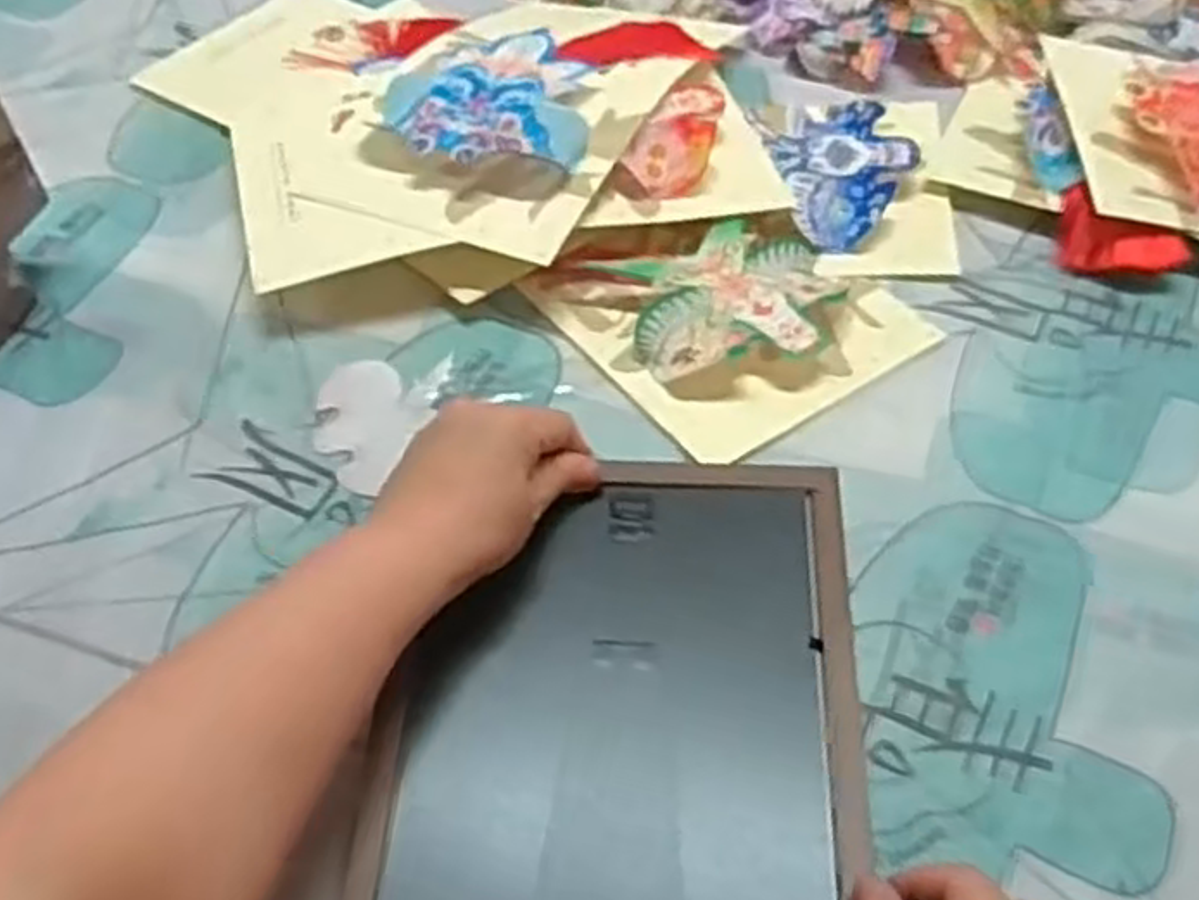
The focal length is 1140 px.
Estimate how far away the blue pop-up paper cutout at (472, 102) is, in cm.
68.2
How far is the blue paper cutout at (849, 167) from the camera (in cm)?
71.4
